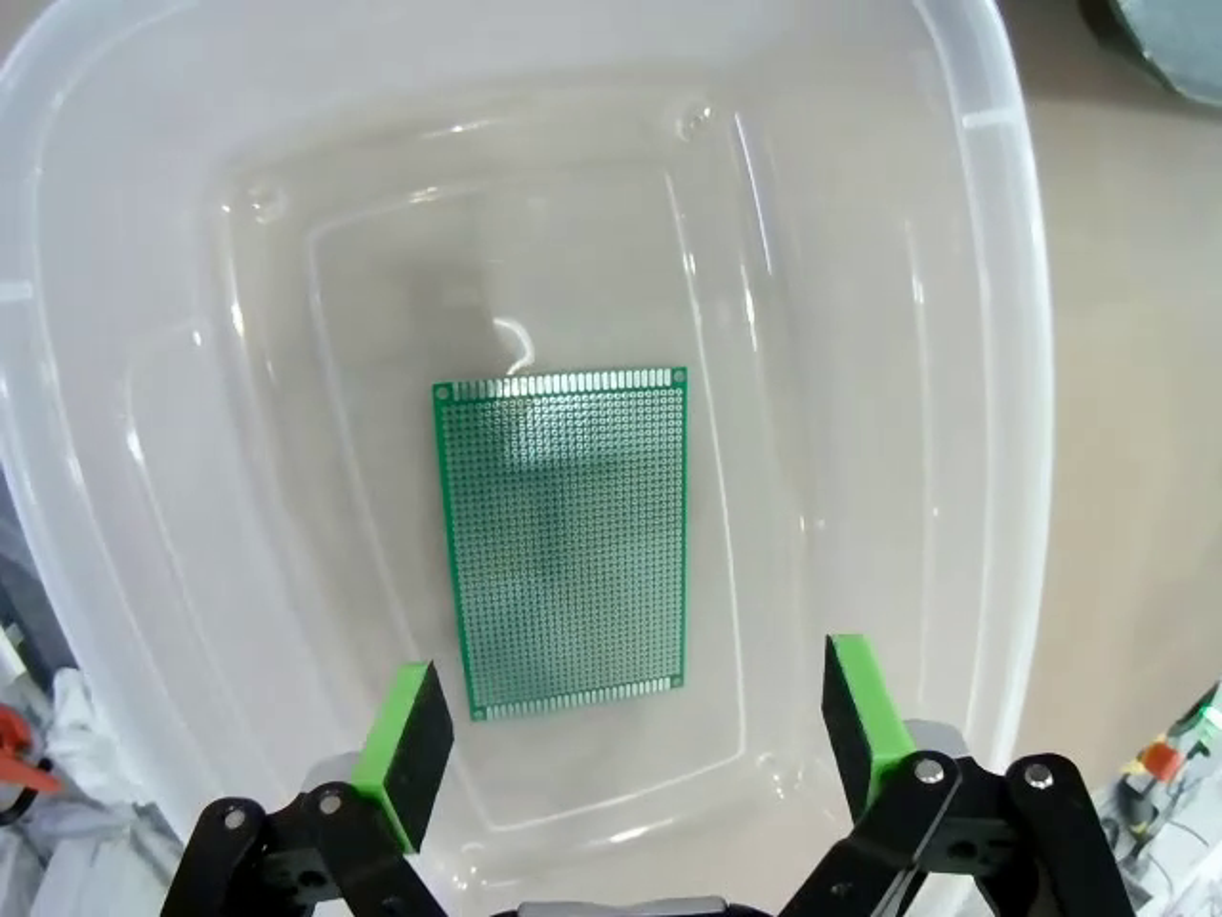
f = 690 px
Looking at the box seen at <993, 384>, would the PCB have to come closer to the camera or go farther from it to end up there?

closer

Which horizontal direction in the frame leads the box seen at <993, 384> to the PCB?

left

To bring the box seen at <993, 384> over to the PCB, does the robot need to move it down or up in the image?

down

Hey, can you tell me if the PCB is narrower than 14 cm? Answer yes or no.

yes

